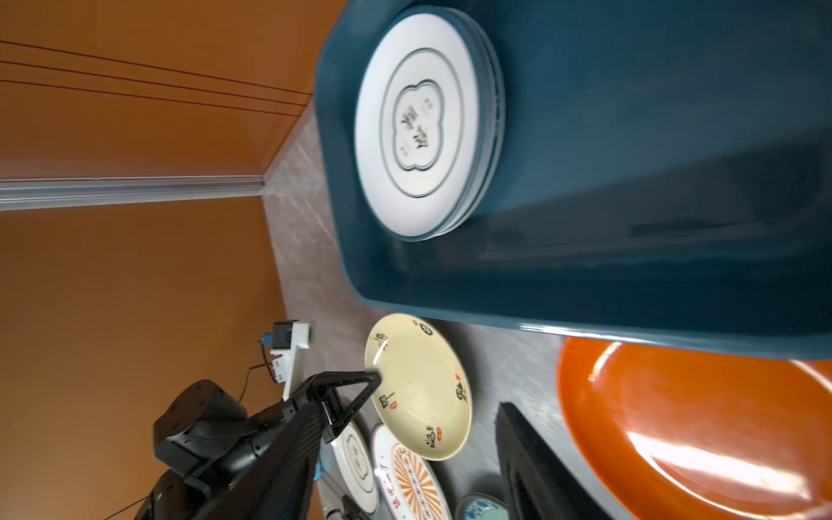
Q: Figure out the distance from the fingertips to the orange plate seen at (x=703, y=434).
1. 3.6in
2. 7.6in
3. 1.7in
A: 2.
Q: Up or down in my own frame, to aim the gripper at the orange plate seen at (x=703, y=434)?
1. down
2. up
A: 1.
